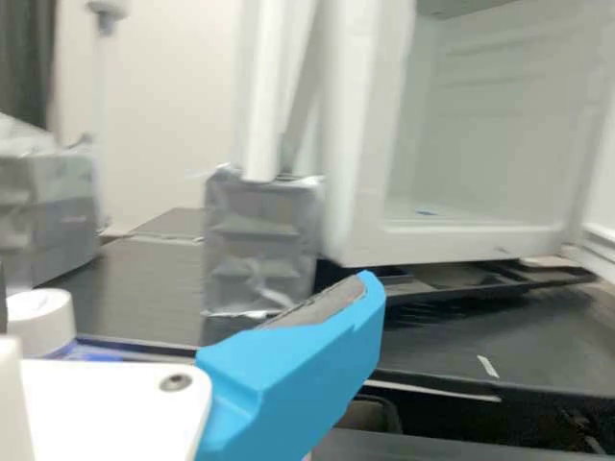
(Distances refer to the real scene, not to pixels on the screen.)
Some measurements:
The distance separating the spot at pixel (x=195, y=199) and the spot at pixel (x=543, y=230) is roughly 103.1 cm.
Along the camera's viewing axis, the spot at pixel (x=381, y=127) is 34.4 cm out.
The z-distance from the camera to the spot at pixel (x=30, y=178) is 34.5 cm.
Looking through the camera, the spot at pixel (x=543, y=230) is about 49.0 cm away.
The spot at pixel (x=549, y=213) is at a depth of 51.5 cm.
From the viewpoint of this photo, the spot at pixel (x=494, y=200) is 58.7 cm away.
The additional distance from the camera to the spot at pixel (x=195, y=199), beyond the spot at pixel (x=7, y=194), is 96.2 cm.
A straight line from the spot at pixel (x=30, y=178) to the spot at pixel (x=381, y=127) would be 29.0 cm long.
